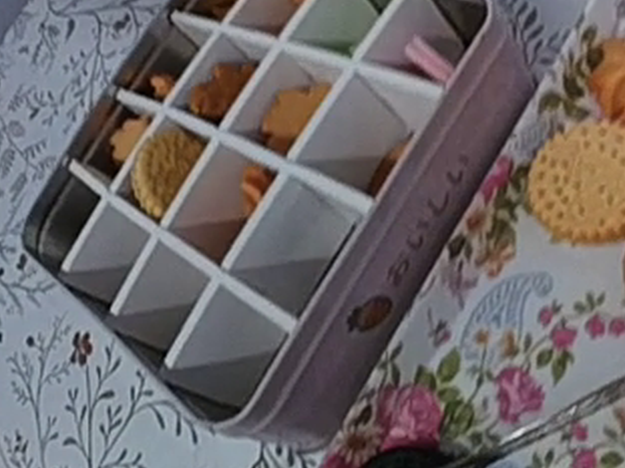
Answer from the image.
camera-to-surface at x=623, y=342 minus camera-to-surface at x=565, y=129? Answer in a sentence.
Depth difference is -3.1 cm.

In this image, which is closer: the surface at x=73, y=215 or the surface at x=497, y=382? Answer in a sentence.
The nearer one is the surface at x=497, y=382.

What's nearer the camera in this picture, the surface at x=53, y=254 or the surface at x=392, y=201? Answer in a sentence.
Pretty sure it's the surface at x=392, y=201.

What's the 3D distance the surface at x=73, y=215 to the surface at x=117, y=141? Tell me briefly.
Around 4.4 cm.

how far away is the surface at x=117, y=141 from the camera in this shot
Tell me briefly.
Approximately 33.6 cm.

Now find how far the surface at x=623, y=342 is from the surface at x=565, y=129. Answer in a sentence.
My estimate is 8.0 cm.

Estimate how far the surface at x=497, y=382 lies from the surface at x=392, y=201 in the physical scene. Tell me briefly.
~7.1 cm

